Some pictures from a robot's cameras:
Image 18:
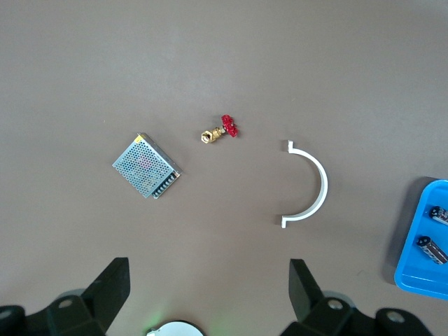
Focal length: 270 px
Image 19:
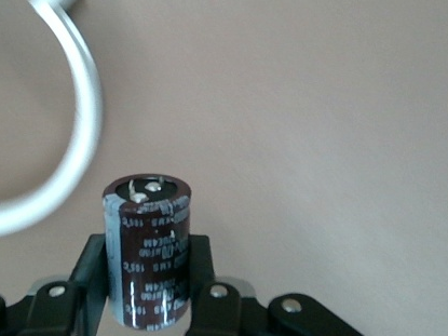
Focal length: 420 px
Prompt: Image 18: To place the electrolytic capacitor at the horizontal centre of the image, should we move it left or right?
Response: left

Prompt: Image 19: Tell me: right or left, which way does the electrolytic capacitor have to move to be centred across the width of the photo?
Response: right

